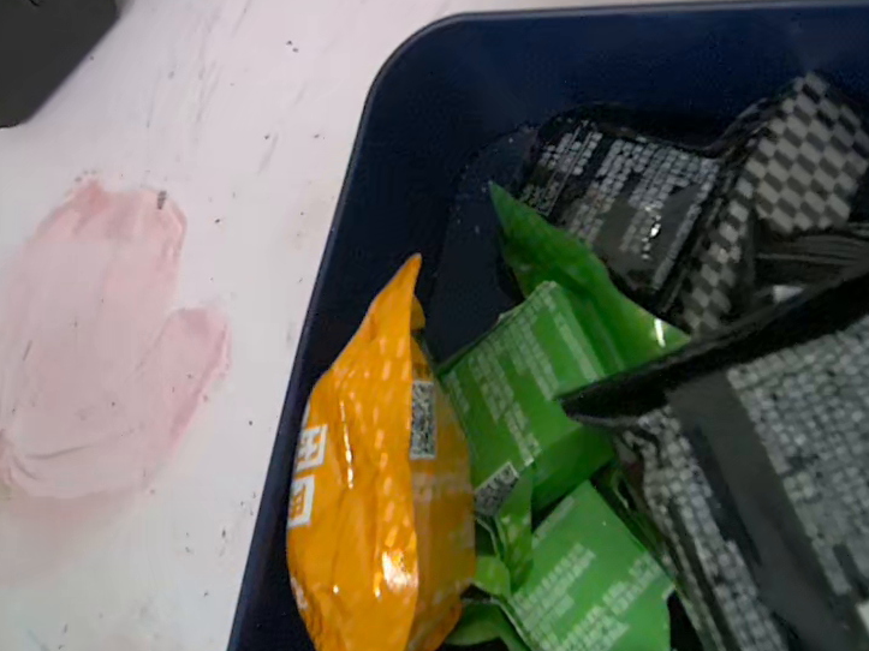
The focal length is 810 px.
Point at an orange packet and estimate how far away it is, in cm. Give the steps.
Position in the image: (380, 495)
Opposite edges: (287, 527), (471, 519)
Span in pixels = sqrt((471 - 287)**2 + (527 - 519)**2) = 184 px
True span ~ 3.6 cm
Depth = focal length * true span / span in pixels = 810 * 3.6 / 184 = 15.8 cm
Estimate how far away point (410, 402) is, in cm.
14.8
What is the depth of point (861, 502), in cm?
11.6
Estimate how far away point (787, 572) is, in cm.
11.8
